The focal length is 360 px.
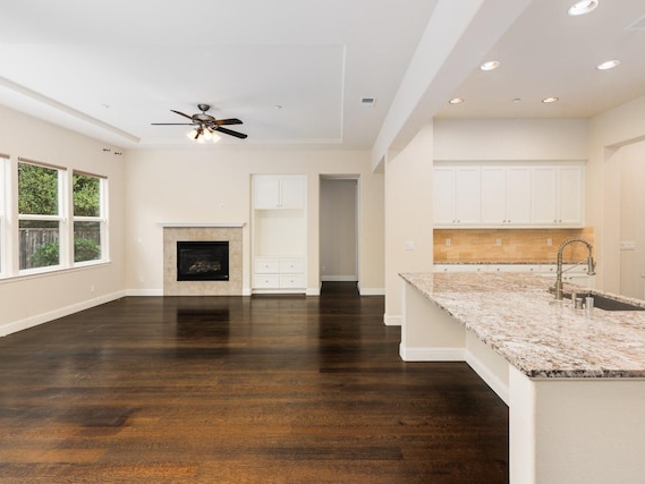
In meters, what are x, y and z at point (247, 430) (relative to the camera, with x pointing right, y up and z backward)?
(-0.49, -1.24, -2.37)

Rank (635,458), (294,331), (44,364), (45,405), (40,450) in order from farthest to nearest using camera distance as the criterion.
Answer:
(294,331), (44,364), (45,405), (40,450), (635,458)

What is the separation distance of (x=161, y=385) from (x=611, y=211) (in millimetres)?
5887

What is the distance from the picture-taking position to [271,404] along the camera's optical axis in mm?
2707

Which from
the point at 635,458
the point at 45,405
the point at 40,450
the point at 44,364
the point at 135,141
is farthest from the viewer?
the point at 135,141

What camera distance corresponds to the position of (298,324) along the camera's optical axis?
4937 millimetres

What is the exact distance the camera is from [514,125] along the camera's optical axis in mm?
5093

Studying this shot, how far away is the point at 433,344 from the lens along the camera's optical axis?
349 cm

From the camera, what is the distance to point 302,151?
23.2 feet

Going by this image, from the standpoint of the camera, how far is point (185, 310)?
595 cm

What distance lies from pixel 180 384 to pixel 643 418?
3.03 meters

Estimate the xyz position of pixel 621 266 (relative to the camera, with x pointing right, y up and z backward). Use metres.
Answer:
(4.22, -0.35, -4.93)

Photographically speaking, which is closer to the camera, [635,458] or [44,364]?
[635,458]

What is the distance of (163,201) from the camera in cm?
722

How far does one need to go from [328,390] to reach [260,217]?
519 cm

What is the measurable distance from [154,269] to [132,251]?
22.5 inches

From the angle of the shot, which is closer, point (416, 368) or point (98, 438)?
point (98, 438)

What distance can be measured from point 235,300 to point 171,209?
2.31 m

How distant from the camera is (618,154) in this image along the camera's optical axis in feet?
15.9

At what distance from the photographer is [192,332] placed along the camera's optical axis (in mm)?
4630

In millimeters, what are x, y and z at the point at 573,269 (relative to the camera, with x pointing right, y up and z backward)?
(3567, -387, -4997)

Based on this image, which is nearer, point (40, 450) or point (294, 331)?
point (40, 450)

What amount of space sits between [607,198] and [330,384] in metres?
4.64
